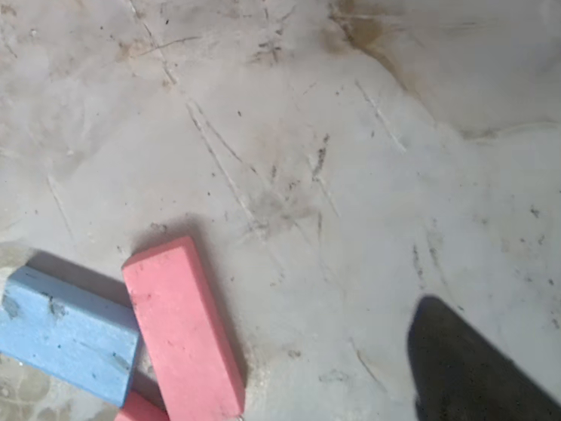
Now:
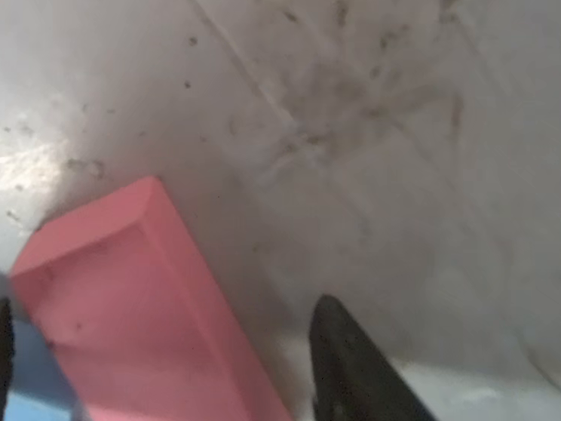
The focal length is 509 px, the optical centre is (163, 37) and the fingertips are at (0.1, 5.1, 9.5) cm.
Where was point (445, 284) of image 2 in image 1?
[317, 308]
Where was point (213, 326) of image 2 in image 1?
[211, 313]
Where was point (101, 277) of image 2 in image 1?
[162, 281]
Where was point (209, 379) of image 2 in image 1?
[205, 331]
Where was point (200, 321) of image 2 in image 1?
[206, 310]
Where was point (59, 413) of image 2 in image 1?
[133, 343]
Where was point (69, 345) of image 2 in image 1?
[144, 314]
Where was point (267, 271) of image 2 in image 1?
[236, 292]
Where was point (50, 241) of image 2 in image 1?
[139, 261]
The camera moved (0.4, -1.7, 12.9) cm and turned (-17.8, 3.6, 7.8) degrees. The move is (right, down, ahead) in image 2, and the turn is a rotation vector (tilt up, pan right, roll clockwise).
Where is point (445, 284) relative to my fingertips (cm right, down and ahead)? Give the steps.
In image 1: (317, 308)
Lens distortion: small, but non-square pixels can throw off triangulation
Depth by eye: about 9.1 cm
Right of the camera: about 5.1 cm
Down from the camera: about 4.1 cm
Offset = (right, down, depth) - fingertips = (5.1, 4.1, 9.1) - (0.1, 5.1, 9.5) = (5.0, -1.0, -0.4) cm
Between the fingers? no
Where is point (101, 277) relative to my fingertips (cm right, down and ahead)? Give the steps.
In image 1: (162, 281)
Lens distortion: small, but non-square pixels can throw off triangulation
Depth by eye: about 8.4 cm
Right of the camera: about -1.0 cm
Down from the camera: about 3.7 cm
Offset = (right, down, depth) - fingertips = (-1.0, 3.7, 8.4) - (0.1, 5.1, 9.5) = (-1.1, -1.4, -1.1) cm
Between the fingers? maybe
